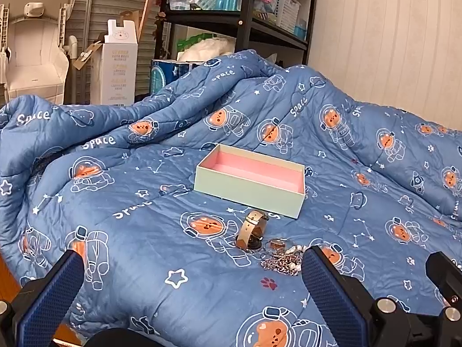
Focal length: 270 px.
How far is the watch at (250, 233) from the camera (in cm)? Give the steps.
True size ~ 5.6 cm
Edge pixels: (247, 249), (257, 210)
Size in pixels = sqrt((257 - 247)**2 + (249 - 210)**2) = 40 px
Depth = focal length * true size / size in pixels = 270 * 5.6 / 40 = 37.8 cm
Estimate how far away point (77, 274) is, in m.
0.101
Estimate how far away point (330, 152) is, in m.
0.703
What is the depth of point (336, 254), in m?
0.380
